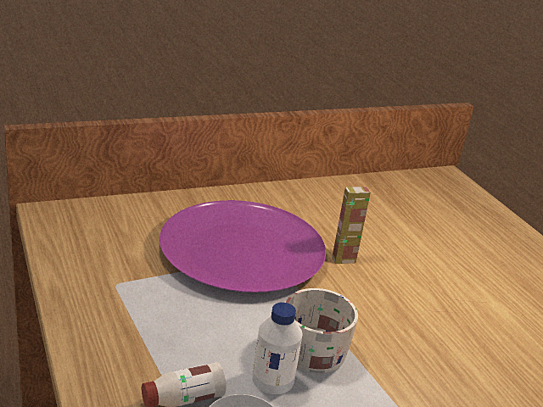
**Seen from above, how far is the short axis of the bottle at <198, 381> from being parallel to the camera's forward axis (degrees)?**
~25°

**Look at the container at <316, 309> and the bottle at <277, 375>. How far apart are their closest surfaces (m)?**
~0.01m

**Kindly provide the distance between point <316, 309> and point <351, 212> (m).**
~0.20m

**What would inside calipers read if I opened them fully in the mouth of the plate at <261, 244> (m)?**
~0.27m

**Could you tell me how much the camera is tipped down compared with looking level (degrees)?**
~29°

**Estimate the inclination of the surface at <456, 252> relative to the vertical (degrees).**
~90°

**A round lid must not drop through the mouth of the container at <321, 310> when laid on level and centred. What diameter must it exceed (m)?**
~0.09m

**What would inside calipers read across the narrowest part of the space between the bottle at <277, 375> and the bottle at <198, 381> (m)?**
~0.05m

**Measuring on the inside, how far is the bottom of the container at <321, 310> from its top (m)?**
~0.06m

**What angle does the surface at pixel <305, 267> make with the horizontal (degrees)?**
~19°

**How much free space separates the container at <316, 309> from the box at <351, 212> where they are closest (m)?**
~0.18m

